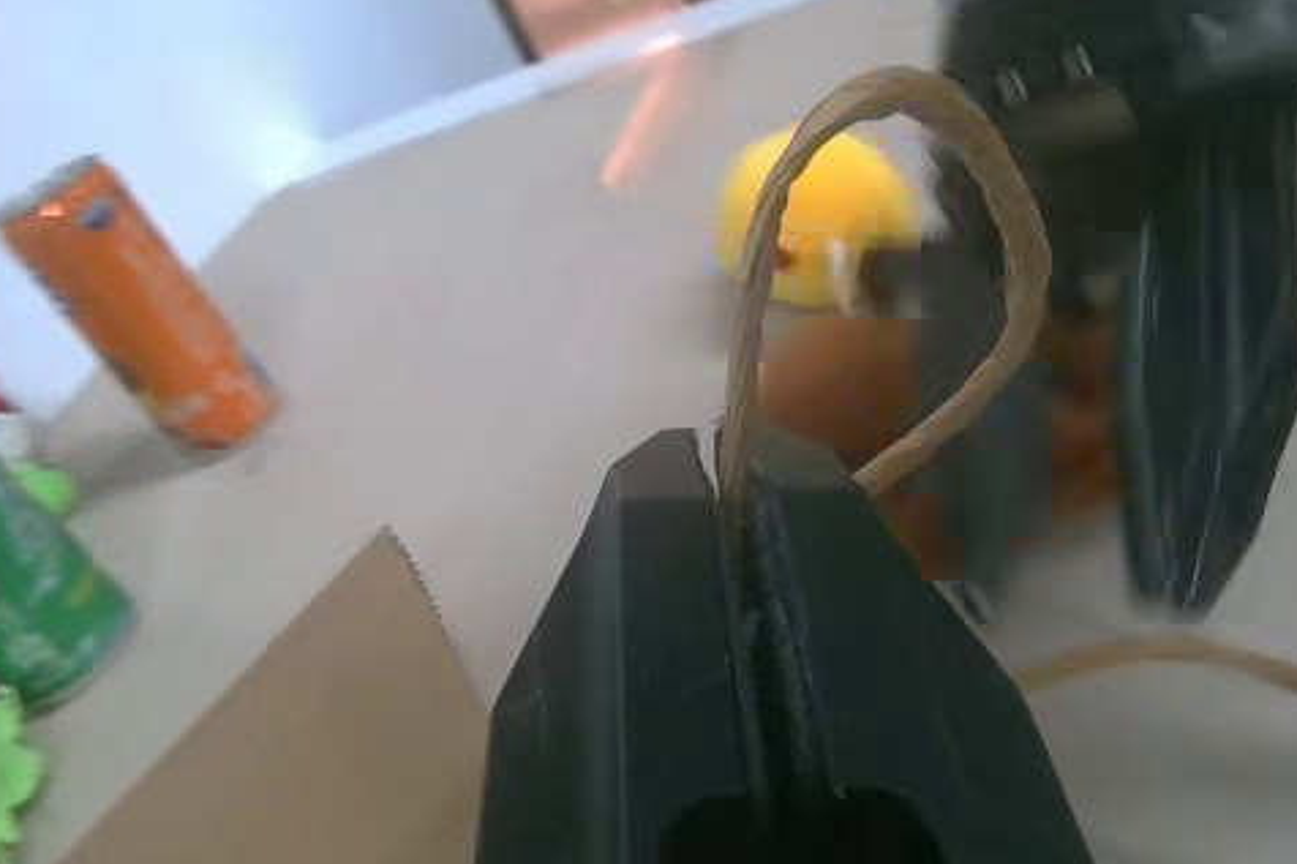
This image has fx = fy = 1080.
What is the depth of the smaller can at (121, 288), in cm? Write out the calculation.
Actual size ≈ 14.0 cm
Edge pixels: (40, 181), (240, 444)
Apparent size = sqrt((240 - 40)^2 + (444 - 181)^2) = 330 px
Depth = focal length * actual size / apparent size = 1080 * 14.0 / 330 = 45.8 cm
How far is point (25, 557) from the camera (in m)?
0.38
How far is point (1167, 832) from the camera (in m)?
0.19
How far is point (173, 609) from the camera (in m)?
0.41
